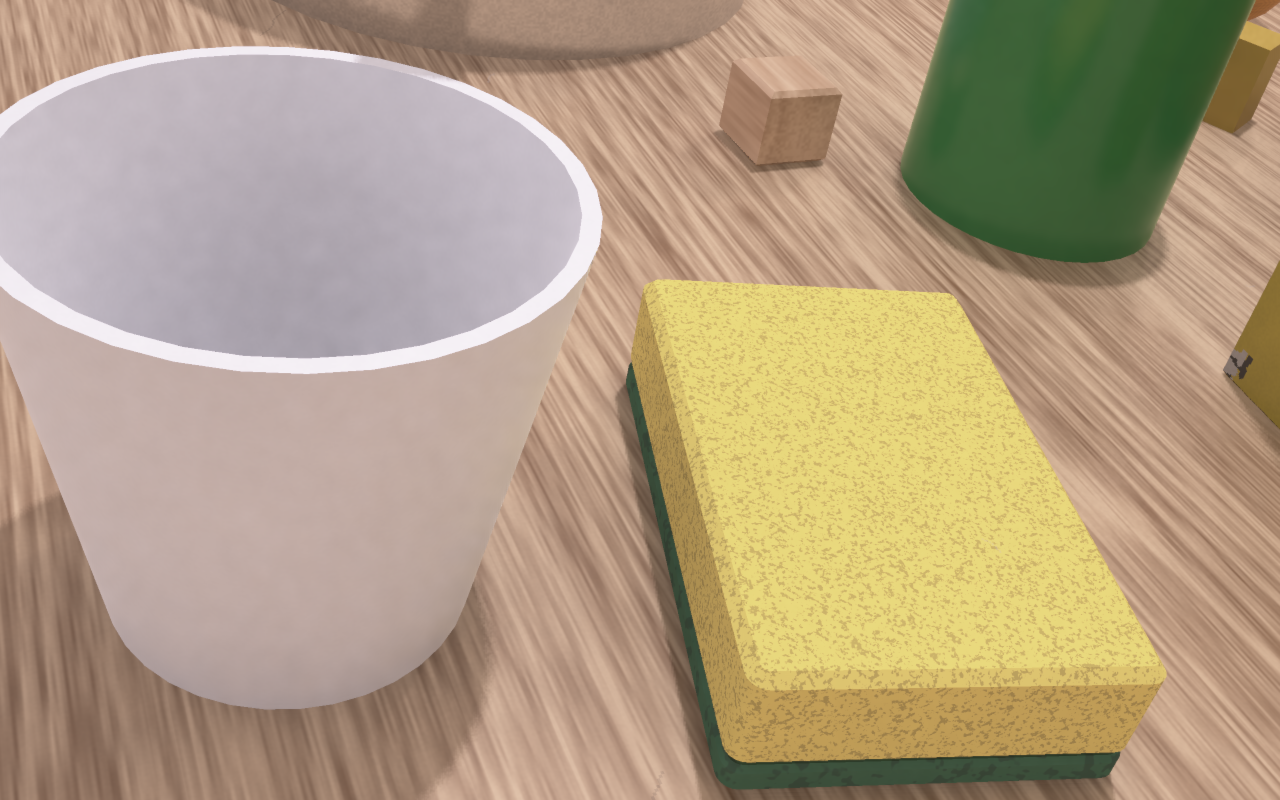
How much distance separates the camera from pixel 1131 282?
0.374 meters

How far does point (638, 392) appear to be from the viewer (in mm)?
292

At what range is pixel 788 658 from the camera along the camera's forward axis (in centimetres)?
21.0

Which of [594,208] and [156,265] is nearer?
[594,208]

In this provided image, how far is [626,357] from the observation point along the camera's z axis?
311 millimetres

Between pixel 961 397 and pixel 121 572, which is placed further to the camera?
pixel 961 397

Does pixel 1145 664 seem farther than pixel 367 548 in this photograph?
Yes

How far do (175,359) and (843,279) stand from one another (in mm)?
218

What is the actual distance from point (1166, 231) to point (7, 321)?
0.325 m

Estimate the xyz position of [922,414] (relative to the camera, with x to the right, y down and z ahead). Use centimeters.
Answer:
(5.4, 0.3, 26.5)

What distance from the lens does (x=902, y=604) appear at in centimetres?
22.3

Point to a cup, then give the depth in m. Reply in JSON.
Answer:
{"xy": [284, 251], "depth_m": 0.245}

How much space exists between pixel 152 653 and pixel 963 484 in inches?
5.52

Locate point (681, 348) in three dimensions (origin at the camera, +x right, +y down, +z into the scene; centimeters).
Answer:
(0.8, -1.0, 27.0)

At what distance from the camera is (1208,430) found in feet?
1.064

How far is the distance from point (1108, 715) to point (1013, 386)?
115mm

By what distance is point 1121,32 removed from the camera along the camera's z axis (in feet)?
1.106

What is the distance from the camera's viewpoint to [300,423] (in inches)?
6.75
